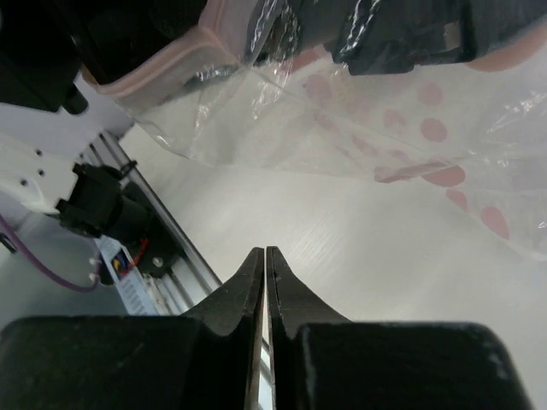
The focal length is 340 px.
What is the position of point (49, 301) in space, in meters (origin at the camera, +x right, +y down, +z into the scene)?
(-0.380, 0.158, 0.562)

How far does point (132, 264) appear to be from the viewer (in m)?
0.497

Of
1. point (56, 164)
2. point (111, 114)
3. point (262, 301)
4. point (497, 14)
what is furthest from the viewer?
point (111, 114)

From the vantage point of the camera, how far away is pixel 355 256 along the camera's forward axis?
1.167 feet

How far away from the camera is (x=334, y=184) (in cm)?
40.2

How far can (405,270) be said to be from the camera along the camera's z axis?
1.071 feet

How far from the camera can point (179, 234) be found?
0.486 metres

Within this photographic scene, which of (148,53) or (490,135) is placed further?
(490,135)

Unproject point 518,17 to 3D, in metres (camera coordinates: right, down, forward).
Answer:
(0.094, -0.073, 0.127)

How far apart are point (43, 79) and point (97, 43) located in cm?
3.9

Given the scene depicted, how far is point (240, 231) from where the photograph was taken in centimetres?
43.9

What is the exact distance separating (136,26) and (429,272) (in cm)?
30.9

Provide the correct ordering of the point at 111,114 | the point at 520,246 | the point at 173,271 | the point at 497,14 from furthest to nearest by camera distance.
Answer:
1. the point at 111,114
2. the point at 173,271
3. the point at 520,246
4. the point at 497,14

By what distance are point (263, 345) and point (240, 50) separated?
0.334 ft

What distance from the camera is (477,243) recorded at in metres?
0.306

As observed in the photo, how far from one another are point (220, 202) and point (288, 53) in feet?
1.159

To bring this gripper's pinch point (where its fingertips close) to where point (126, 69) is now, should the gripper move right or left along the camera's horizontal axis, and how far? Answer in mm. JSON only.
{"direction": "left", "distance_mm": 44}

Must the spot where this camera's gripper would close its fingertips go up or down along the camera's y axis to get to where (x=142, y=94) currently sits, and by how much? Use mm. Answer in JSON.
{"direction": "up", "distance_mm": 60}

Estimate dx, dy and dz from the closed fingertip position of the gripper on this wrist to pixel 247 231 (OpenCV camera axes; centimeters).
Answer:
(-3.0, 1.0, 28.5)

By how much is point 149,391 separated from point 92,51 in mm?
110

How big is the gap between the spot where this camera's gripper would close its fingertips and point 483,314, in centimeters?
23.8

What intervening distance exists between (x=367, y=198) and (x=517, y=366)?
0.649 feet

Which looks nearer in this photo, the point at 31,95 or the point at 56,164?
the point at 31,95

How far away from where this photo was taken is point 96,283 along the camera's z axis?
0.524m

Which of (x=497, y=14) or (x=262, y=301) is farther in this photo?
(x=497, y=14)

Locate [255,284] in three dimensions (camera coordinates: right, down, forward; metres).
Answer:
(-0.005, 0.022, 0.099)

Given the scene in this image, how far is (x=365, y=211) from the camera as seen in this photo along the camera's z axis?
37.0 cm
